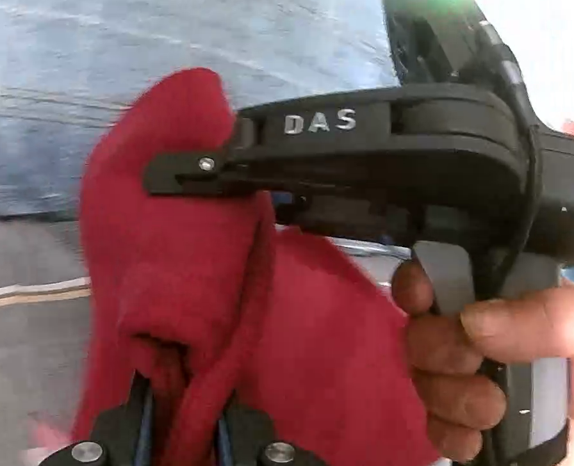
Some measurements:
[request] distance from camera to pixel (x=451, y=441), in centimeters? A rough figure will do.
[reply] 11 cm
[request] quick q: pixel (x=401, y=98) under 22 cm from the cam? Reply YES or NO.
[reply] YES
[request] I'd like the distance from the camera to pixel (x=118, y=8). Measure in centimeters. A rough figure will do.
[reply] 27 cm
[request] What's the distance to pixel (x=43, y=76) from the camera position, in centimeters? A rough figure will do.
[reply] 25 cm
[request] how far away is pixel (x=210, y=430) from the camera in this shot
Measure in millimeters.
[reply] 94 mm
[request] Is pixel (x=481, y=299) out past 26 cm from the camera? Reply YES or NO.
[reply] NO
